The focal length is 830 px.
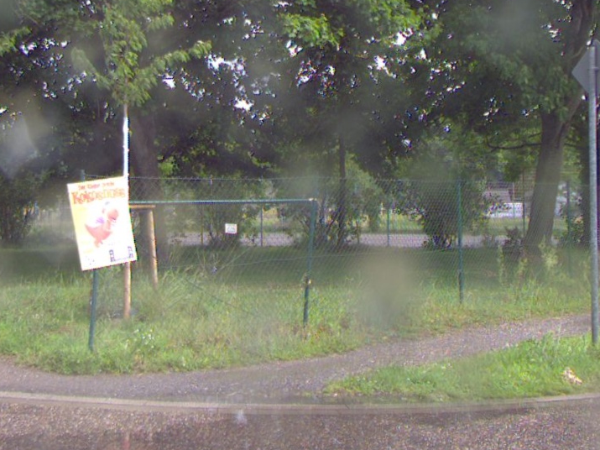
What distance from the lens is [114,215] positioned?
792cm

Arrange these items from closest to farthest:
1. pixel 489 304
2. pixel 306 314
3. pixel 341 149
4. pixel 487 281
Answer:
pixel 306 314
pixel 489 304
pixel 487 281
pixel 341 149

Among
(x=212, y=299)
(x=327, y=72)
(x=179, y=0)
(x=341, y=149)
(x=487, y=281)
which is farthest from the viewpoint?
(x=341, y=149)

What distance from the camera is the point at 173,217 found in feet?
107

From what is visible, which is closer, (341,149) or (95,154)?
(95,154)

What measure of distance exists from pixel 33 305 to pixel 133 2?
4.09 m

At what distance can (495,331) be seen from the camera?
9.96m

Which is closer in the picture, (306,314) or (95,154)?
(306,314)

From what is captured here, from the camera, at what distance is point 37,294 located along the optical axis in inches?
411

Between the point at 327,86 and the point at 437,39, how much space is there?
10.3 m

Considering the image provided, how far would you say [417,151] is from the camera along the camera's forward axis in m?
28.8

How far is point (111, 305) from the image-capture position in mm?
9914

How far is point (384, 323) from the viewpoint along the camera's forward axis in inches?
391

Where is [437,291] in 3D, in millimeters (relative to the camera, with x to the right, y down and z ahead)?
(1901, 893, 12160)

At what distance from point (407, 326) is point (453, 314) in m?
0.97

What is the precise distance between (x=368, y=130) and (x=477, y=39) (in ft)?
38.6

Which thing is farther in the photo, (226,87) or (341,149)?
(341,149)

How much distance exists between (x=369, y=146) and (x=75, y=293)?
1677cm

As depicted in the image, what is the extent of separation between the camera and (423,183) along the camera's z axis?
3322 centimetres

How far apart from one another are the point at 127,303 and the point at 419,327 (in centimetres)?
349

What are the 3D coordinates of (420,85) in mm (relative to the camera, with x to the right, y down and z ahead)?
(3897, -4446, 27898)

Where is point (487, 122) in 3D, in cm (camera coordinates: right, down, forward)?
(608, -326, 2820)

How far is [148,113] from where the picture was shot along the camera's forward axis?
18534 mm
